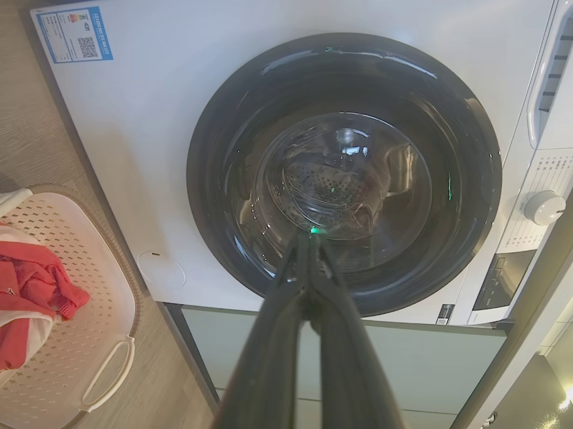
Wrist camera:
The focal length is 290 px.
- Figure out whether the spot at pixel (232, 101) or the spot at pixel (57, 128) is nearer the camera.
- The spot at pixel (232, 101).
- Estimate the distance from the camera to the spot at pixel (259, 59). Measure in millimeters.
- ~364 millimeters.
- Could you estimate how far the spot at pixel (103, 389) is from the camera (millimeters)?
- ~436 millimeters.
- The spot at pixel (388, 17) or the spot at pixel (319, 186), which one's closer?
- The spot at pixel (388, 17).
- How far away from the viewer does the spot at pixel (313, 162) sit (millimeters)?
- ~478 millimeters.
